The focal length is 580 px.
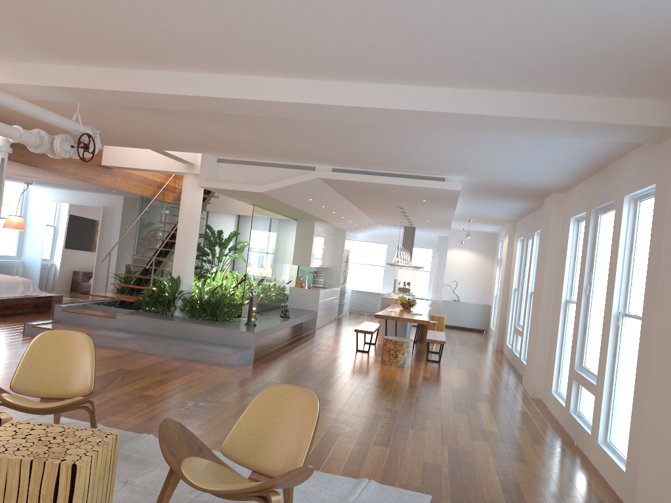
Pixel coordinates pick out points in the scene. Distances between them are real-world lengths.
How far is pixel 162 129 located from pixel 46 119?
164 cm

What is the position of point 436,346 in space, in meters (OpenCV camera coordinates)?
(2.04, 1.91, 11.71)

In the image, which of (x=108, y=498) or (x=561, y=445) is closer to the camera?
(x=108, y=498)

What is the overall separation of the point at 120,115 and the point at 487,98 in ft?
12.2

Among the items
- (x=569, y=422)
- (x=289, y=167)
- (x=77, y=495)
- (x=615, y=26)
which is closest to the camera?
(x=77, y=495)

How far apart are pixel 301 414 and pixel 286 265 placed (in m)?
8.80

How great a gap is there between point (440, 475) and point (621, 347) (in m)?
1.91

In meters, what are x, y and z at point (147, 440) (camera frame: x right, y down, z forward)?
(-1.41, 1.41, 4.34)

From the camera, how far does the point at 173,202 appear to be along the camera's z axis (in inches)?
465

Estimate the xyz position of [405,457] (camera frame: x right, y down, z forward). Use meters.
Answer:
(0.56, 1.65, 4.65)

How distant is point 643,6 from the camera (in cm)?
261

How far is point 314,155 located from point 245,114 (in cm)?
178

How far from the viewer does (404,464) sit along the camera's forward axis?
4.48 metres

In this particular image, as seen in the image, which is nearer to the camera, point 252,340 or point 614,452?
point 614,452

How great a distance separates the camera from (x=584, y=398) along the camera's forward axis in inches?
229

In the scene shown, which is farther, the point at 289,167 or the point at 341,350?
the point at 341,350

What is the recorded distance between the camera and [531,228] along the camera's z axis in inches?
395

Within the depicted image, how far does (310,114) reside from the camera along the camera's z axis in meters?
4.58

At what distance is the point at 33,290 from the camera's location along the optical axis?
1029cm

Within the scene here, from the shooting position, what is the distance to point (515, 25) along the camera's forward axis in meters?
2.95

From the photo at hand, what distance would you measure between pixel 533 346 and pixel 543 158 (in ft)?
10.6

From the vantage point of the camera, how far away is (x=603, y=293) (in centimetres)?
556

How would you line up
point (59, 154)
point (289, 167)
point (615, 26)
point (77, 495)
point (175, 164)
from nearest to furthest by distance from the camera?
point (77, 495)
point (615, 26)
point (59, 154)
point (289, 167)
point (175, 164)
